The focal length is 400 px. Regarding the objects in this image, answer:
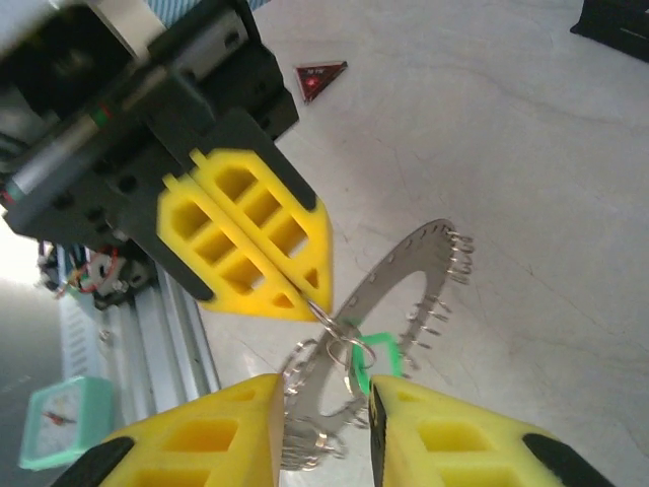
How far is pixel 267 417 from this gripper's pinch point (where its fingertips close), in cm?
2.4

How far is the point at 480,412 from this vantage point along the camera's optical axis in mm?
71

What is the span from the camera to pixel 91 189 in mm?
125

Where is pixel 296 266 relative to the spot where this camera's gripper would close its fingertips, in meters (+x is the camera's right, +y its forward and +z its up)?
(-0.009, 0.033, 0.028)

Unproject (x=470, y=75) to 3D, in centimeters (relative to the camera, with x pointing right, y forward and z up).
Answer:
(15.0, 39.6, 16.9)

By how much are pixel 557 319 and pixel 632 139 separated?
16.5cm

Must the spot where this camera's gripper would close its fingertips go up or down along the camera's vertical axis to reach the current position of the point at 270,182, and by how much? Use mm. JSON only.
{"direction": "up", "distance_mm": 54}

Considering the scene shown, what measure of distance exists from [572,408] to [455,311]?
9.1cm

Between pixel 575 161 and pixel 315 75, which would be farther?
pixel 315 75

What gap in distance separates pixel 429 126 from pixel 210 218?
0.31 m

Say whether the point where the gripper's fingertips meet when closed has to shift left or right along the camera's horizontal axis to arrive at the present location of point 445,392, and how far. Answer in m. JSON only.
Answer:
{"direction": "right", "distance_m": 0.085}

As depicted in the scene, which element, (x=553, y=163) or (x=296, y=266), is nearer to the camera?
(x=296, y=266)

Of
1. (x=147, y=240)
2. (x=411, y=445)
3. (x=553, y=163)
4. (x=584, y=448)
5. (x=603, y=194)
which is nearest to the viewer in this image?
(x=411, y=445)

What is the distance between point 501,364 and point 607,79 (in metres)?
0.27

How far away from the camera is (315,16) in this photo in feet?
1.73

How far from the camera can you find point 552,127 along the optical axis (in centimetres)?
34.1

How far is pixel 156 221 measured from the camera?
0.402 ft

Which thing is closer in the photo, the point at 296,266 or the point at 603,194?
the point at 296,266

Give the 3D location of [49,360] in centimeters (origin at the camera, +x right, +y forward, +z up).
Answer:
(-27.1, 39.5, -11.6)

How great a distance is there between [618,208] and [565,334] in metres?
0.11

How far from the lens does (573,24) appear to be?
0.39 meters

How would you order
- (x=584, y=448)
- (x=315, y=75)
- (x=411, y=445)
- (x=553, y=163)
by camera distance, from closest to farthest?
1. (x=411, y=445)
2. (x=584, y=448)
3. (x=553, y=163)
4. (x=315, y=75)

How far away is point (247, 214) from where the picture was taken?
0.406 feet

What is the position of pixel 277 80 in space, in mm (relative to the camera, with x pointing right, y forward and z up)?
(-17, 156, 64)

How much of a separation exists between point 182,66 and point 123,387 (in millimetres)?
319

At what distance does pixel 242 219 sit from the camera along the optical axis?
0.12 metres

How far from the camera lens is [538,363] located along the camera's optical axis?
26.3 centimetres
